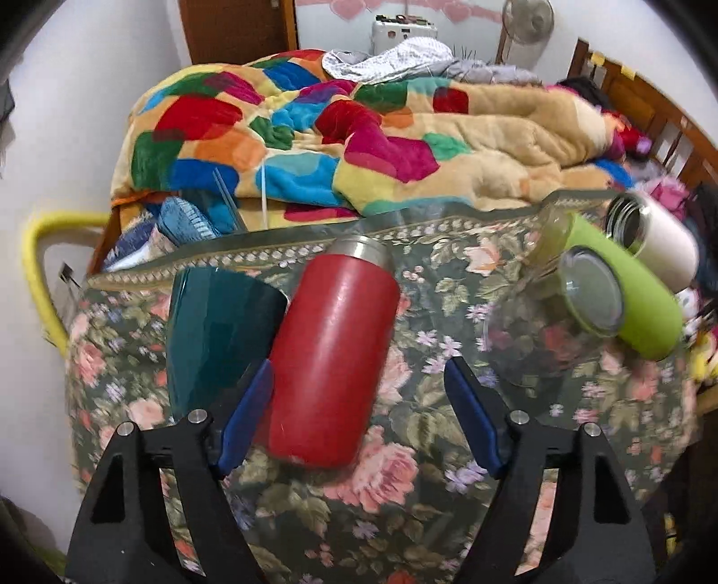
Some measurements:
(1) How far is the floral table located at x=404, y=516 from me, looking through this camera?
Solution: About 12.9 centimeters
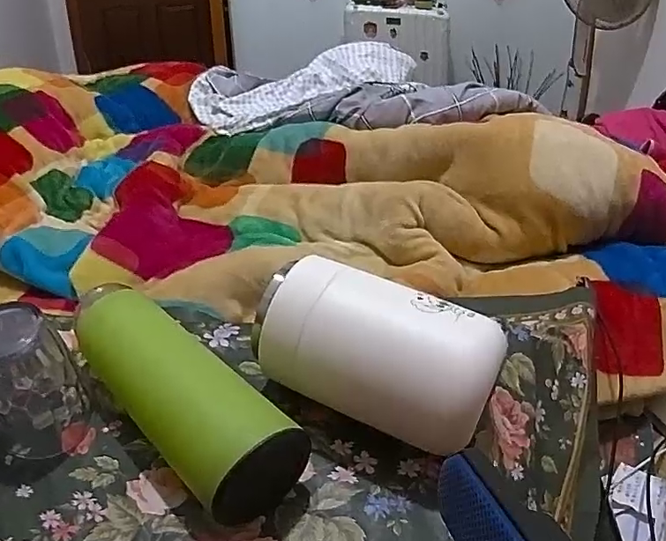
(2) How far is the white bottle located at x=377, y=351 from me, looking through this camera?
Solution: About 29.2 centimeters
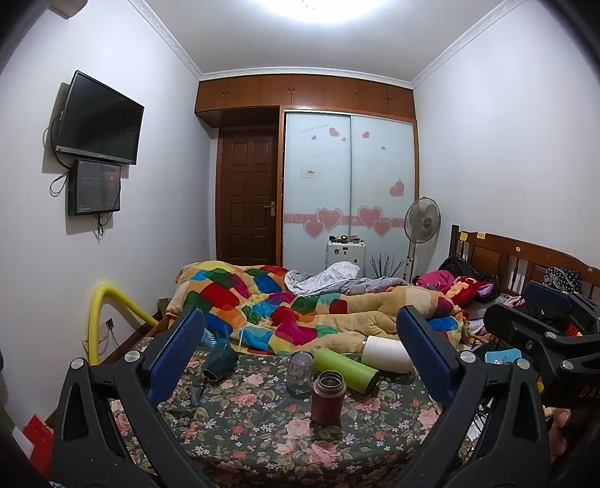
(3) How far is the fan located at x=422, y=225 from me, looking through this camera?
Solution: About 190.9 centimeters
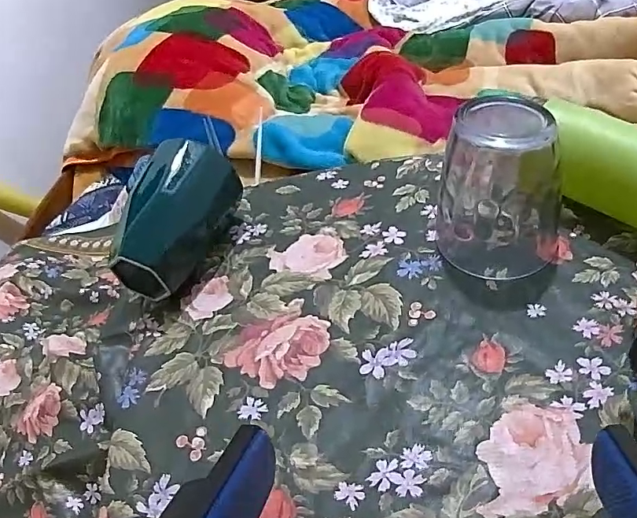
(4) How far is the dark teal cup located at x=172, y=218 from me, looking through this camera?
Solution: About 28.8 centimeters
